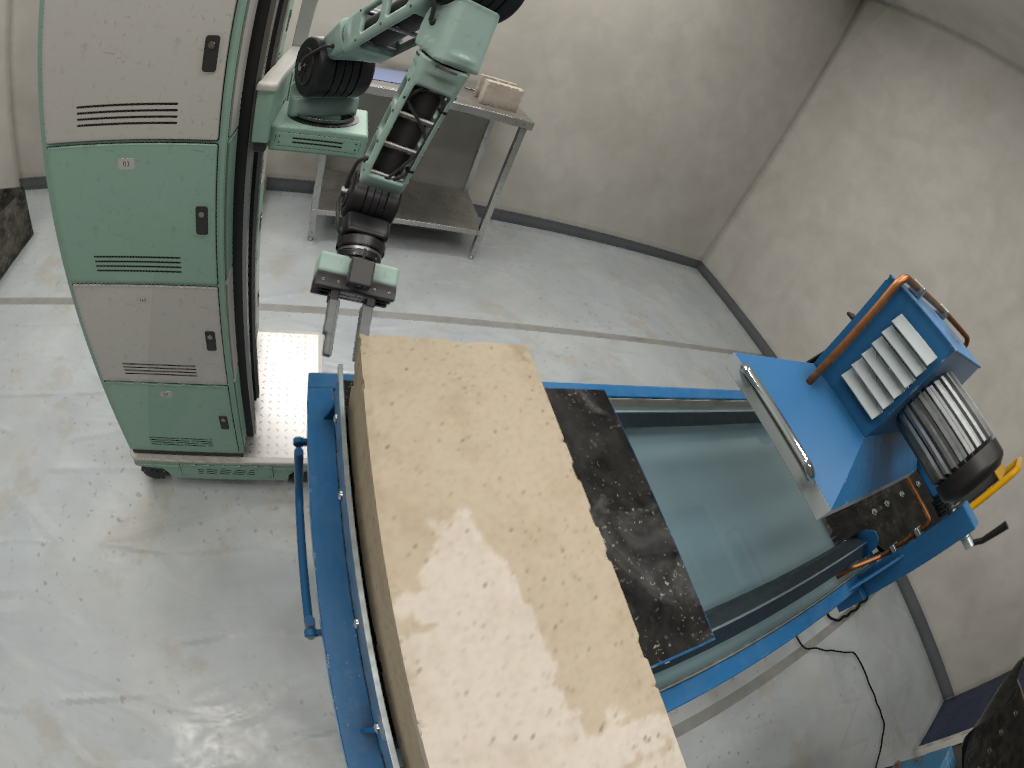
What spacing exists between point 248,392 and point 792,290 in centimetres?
360.4

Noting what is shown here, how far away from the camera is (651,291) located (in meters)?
3.285

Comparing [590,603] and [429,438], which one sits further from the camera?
[429,438]

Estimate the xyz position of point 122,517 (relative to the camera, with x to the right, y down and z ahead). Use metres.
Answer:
(-1.209, 0.414, 1.039)

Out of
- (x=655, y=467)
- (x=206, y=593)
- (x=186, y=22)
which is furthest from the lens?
(x=206, y=593)

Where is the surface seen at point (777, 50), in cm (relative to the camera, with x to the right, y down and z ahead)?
(196.2, -246.5, 240.3)

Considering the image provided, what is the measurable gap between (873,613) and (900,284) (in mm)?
2616

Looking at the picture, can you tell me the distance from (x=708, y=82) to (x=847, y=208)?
136.3cm

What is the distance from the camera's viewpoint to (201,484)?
123.7cm

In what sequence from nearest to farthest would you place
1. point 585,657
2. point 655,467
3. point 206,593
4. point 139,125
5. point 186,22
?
point 585,657, point 186,22, point 139,125, point 655,467, point 206,593

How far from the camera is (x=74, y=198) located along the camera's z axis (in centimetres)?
50.9

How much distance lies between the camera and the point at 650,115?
107.71 inches

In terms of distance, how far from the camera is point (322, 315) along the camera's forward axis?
6.325ft

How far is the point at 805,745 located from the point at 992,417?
2.136m

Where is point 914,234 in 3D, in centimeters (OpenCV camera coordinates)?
(267.5, -99.4, 214.6)

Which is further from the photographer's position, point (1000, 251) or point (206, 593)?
point (1000, 251)

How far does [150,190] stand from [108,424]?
1.118m

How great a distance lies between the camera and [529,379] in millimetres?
515

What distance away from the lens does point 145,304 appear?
0.730m

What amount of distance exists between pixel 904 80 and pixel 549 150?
9.119 ft

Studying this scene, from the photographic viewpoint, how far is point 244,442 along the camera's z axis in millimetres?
1181

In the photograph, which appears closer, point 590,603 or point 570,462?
point 590,603

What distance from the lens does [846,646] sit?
1.677 m
